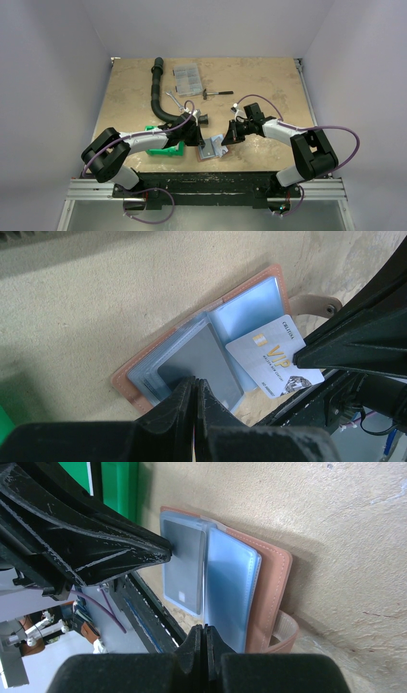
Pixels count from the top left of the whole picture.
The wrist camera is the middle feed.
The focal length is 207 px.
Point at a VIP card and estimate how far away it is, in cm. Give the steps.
Pixel: (273, 359)
Edge pixels: (249, 376), (304, 346)
Apparent size = √((304 - 249)² + (376 - 346)²) = 63 px
Real size ≈ 5.4 cm
Distance from the camera = focal length × real size / apparent size = 207 × 5.4 / 63 = 17.7 cm
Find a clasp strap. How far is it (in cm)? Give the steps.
Pixel: (316, 306)
Edge pixels: (314, 315), (316, 295)
Apparent size = √((316 - 314)² + (315 - 295)²) = 20 px
Real size ≈ 1.8 cm
Distance from the camera = focal length × real size / apparent size = 207 × 1.8 / 20 = 18.6 cm
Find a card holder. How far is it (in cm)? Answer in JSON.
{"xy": [246, 308], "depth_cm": 16.7}
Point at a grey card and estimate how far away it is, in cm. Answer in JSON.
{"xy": [206, 359], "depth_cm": 15.5}
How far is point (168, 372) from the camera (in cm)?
14.0
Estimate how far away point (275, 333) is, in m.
0.156
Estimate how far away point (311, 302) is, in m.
0.187
